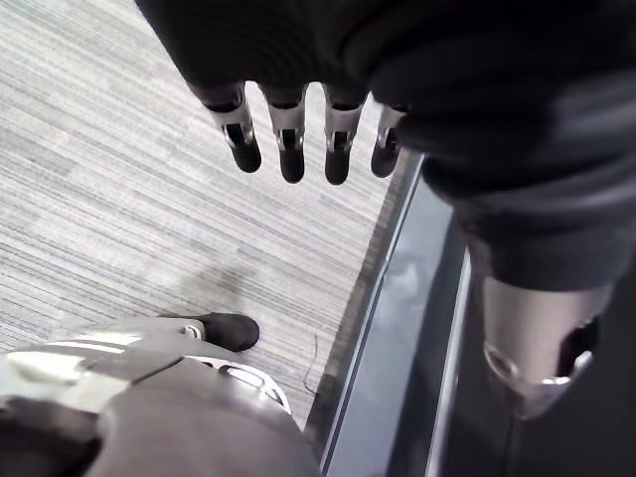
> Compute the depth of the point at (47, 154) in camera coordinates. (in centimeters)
53.6 cm
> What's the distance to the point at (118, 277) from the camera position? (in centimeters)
53.7 cm
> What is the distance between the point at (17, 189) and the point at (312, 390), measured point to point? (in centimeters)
63.9 cm
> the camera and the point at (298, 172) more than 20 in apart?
No
